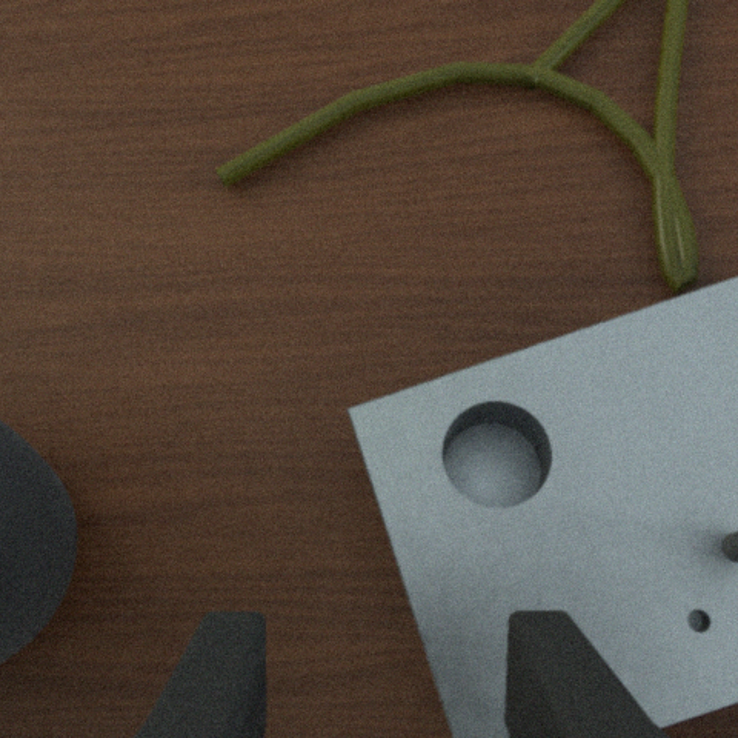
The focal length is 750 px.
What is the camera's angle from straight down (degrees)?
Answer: 18
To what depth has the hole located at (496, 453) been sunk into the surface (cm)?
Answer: 2
